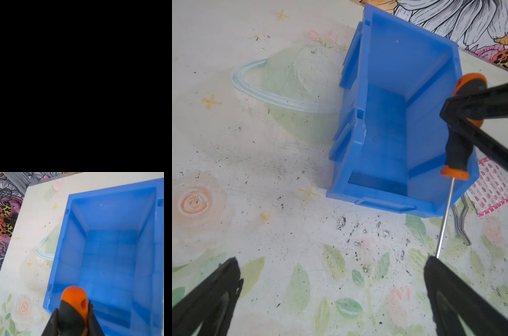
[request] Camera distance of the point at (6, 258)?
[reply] about 0.368 metres
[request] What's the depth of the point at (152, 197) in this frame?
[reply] about 0.154 metres
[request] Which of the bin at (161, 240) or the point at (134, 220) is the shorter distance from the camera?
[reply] the bin at (161, 240)
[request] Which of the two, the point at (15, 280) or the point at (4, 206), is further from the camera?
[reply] the point at (4, 206)
